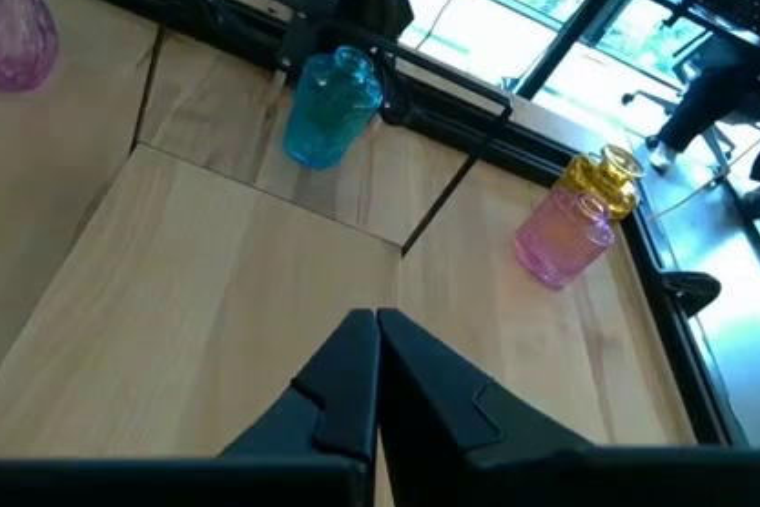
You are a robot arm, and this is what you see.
- left or right: which way does the teal blue vase at pixel (338, 92) go to reach the pink vase at pixel (564, 234)?
- right
- which way should the yellow vase at pixel (605, 175) move sideways to be horizontally centered in the image? one word please.
- left
- Is a gripper opening of 15 centimetres too small to fit around the teal blue vase at pixel (338, 92)? (Y/N)
- N
- Is the pink vase at pixel (564, 234) less than 20 centimetres in width? (Y/N)
- Y
- To get the teal blue vase at pixel (338, 92) onto the pink vase at pixel (564, 234), is the required image direction down or up?
- down
- To get to the yellow vase at pixel (605, 175), what vertical direction in the photo does the teal blue vase at pixel (338, 92) need to move in?
- down
